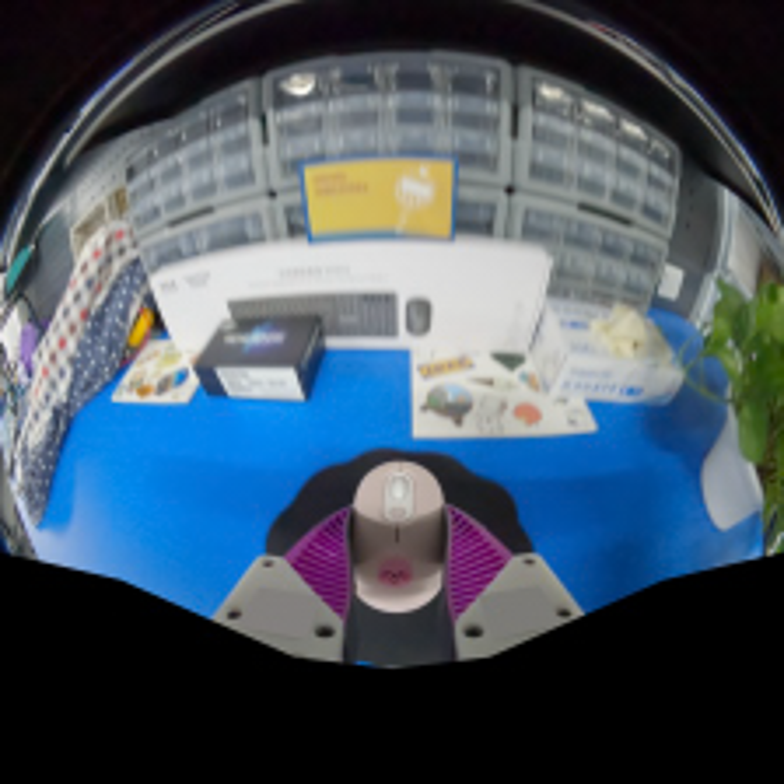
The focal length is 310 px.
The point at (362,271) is 111 mm above the work surface.
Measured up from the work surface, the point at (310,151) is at 253 mm.
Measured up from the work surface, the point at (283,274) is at 113 mm.
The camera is 248 mm above the work surface.
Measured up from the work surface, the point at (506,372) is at 0 mm.
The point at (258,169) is 242 mm above the work surface.
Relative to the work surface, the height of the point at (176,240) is 174 mm.
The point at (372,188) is 204 mm above the work surface.
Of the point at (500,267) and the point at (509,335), the point at (500,267) is higher.
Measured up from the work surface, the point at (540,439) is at 0 mm.
